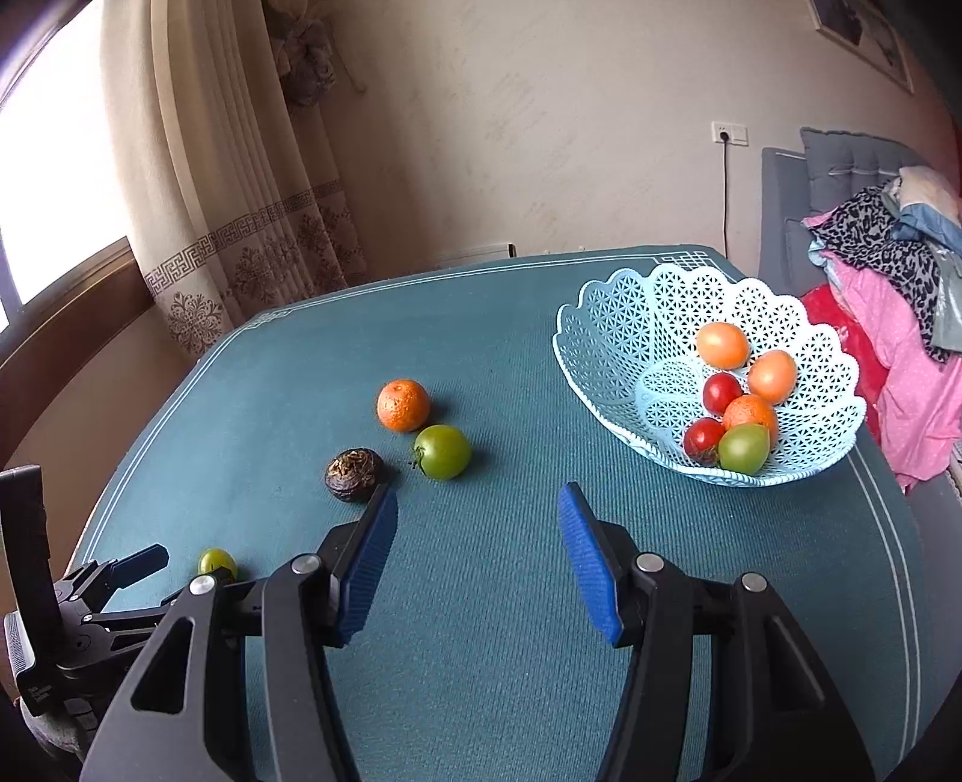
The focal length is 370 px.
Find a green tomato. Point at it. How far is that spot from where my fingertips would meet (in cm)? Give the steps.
Where the fingertips would meet: at (480, 499), depth ≈ 12.9 cm
Green tomato: at (442, 452), depth ≈ 21.9 cm
Forward = object depth − fingertip depth = 21.9 − 12.9 = 9.0 cm
Right of the fingertips ≈ -2.2 cm
Down from the fingertips ≈ -0.4 cm
Straight-line distance = √(forward² + right² + down²) = √(9.0² + (-2.2)² + (-0.4)²) = 9.3 cm
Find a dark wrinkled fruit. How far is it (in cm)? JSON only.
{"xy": [352, 476], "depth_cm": 22.3}
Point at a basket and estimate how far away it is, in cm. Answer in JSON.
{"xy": [626, 354], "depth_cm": 26.8}
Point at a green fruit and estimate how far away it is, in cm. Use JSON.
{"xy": [743, 449], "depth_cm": 15.3}
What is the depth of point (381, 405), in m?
0.263
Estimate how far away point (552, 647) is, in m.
0.143
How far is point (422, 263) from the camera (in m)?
1.436
